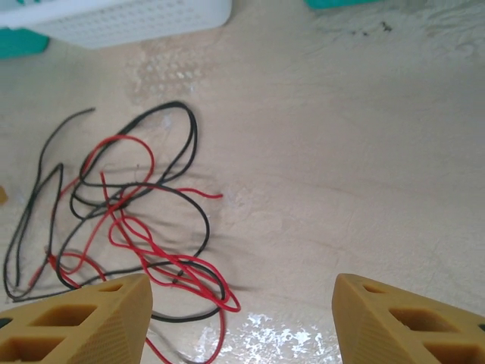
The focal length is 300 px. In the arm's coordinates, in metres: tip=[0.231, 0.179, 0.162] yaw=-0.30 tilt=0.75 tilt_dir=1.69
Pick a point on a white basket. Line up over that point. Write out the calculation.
White basket: at (85, 23)
Where the gripper would land: (313, 261)
Error right in the image ~ -0.189 m
Error up in the image ~ 0.216 m
Image right, in the arm's axes = (cos(yaw), sin(yaw)) = (cos(-0.30), sin(-0.30)) = (0.955, -0.296)
Image up, in the arm's axes = (-sin(yaw), cos(yaw)) = (0.296, 0.955)
Move = error right * image right + error up * image up = -0.189 * (0.955, -0.296) + 0.216 * (0.296, 0.955) = (-0.117, 0.262) m
Goal = tip + move = (0.231, 0.179) + (-0.117, 0.262) = (0.114, 0.441) m
Length of the move = sqrt((-0.117)**2 + 0.262**2) = 0.287 m
Lined up already (within 0.02 m)? 0.287 >= 0.02, so no
